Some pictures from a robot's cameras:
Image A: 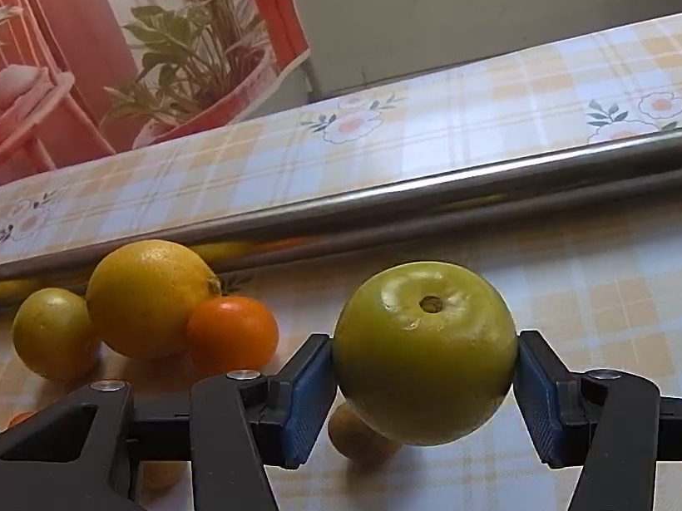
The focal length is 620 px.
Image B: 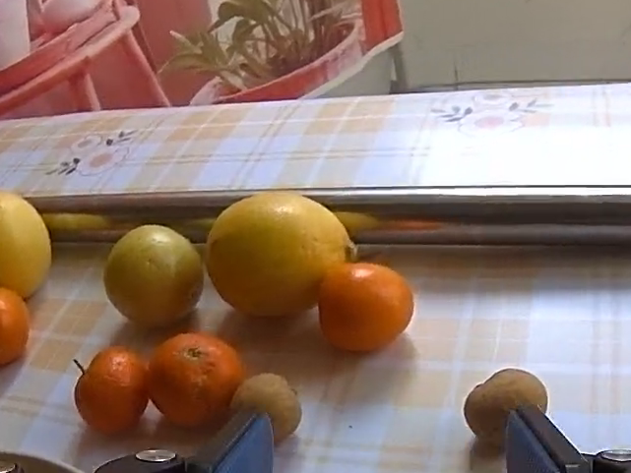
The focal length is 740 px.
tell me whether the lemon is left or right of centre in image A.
Left.
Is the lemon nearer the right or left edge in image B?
Left.
